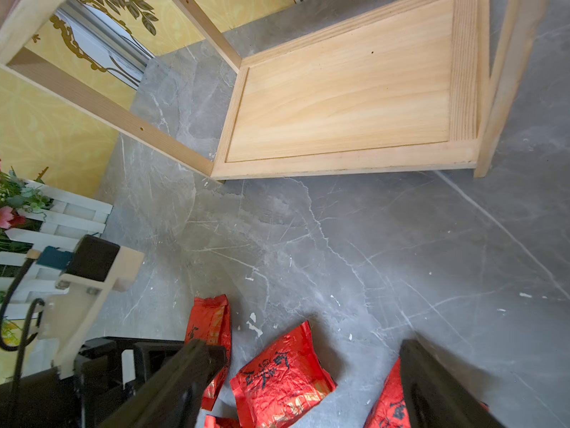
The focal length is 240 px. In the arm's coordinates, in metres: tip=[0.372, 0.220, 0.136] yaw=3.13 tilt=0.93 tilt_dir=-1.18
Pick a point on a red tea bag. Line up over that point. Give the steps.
Red tea bag: pixel (388, 413)
Going straight down, the gripper lands at: (373, 333)
Offset right in the image ≈ 0.009 m
Offset up in the image ≈ -0.046 m
Image right, in the arm's axes = (cos(yaw), sin(yaw)) = (cos(3.13), sin(3.13)) = (-1.000, 0.012)
Image up, in the arm's axes = (-sin(yaw), cos(yaw)) = (-0.012, -1.000)
Move = offset right × image right + offset up × image up = 0.009 × (-1.000, 0.012) + (-0.046) × (-0.012, -1.000) = (-0.008, 0.046) m
Target = tip + move = (0.372, 0.220) + (-0.008, 0.046) = (0.364, 0.266) m
Distance to move = √((-0.008)² + 0.046²) = 0.047 m
Already lined up (within 0.02 m)? 0.047 ≥ 0.02, so no
